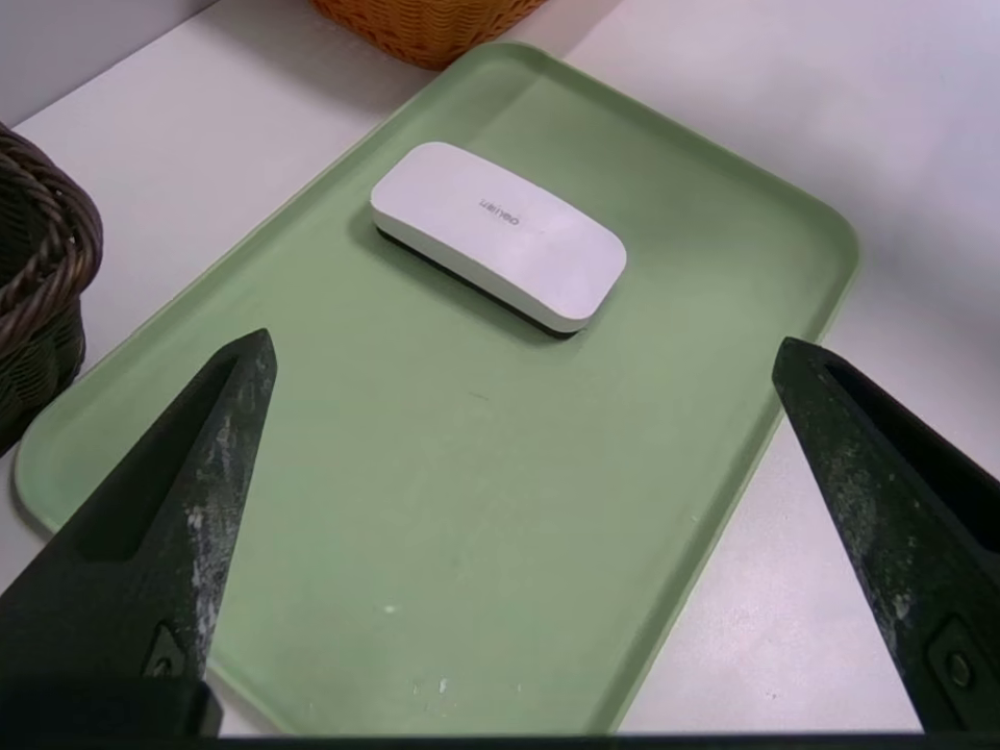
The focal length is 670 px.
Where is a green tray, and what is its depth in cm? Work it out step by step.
Pixel: (502, 470)
Edges: (202, 276), (709, 551)
Apparent size = sqrt((709 - 202)^2 + (551 - 276)^2) = 577 px
Physical size: about 27.2 cm
Distance from the camera = focal length * physical size / apparent size = 670 * 27.2 / 577 = 31.6 cm
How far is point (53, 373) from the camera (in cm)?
27.4
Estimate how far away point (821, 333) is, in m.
0.35
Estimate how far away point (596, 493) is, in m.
0.30
